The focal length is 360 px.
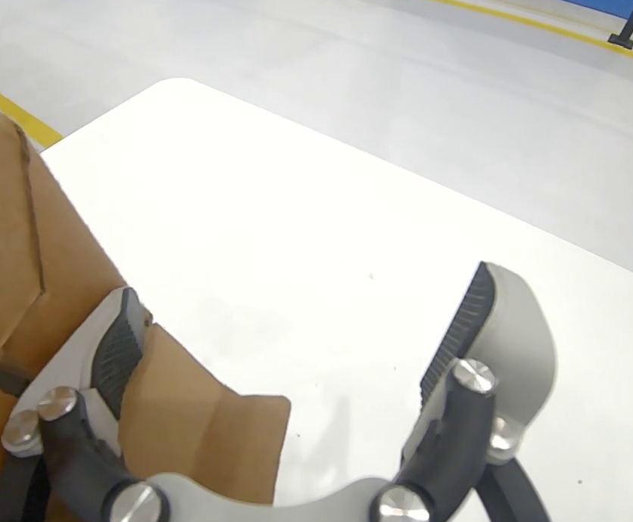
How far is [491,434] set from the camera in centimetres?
7.5

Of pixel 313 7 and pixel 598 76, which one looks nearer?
pixel 598 76

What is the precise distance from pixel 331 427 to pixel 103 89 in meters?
2.247

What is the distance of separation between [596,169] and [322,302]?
1.755m

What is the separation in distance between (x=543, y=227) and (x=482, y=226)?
1.151 m

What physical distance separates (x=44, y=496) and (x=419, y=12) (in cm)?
307.1

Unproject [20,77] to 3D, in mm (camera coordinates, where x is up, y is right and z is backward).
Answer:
(1116, -1751, -1930)

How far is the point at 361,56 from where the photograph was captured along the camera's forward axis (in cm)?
213.5

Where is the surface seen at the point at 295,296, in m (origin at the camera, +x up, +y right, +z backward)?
(-0.039, -0.018, -0.401)

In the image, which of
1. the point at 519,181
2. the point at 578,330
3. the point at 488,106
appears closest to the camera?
the point at 578,330

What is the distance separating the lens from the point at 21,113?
68.28 inches

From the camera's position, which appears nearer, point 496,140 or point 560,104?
point 496,140

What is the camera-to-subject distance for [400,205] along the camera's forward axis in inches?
19.35

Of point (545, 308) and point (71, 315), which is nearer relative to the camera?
point (71, 315)

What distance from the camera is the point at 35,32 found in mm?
2273

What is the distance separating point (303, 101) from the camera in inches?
72.96

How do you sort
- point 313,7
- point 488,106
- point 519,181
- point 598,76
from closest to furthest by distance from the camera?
1. point 519,181
2. point 488,106
3. point 598,76
4. point 313,7

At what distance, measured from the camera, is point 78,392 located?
3.01 inches

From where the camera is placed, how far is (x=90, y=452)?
65 mm

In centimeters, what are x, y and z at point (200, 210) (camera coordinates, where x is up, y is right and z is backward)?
(6.5, -14.5, -46.3)

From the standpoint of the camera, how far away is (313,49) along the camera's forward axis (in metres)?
2.173

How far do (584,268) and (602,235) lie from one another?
48.25 inches

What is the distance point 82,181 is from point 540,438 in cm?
60.8
